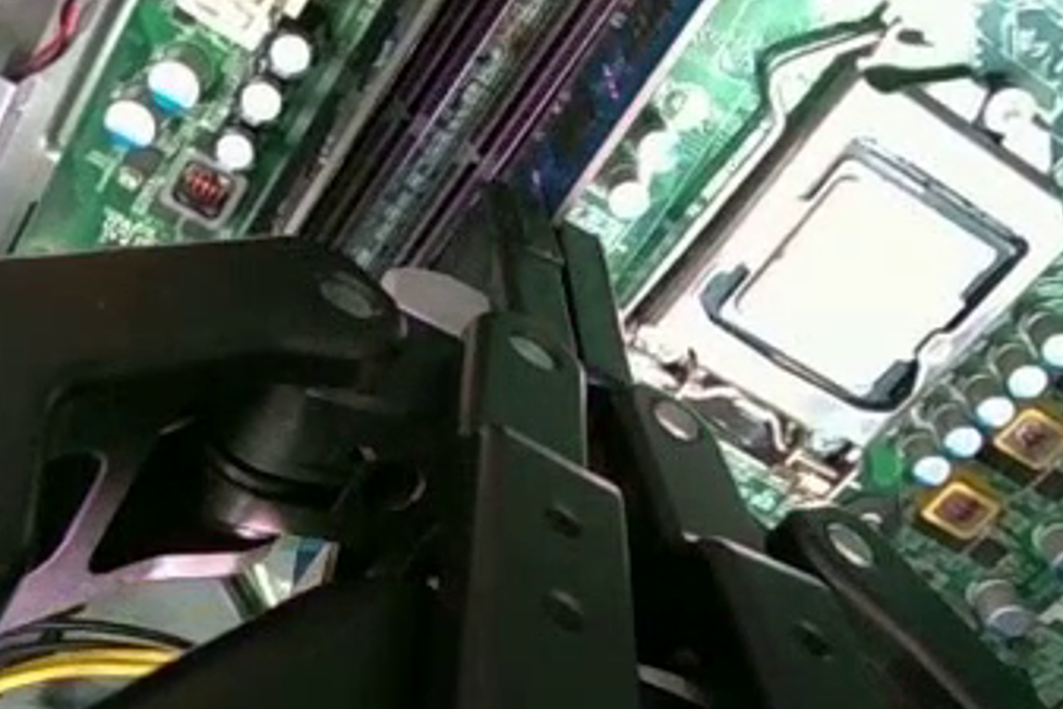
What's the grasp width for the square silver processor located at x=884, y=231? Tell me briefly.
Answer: The estimated width of the square silver processor located at x=884, y=231 is 5.5 cm.
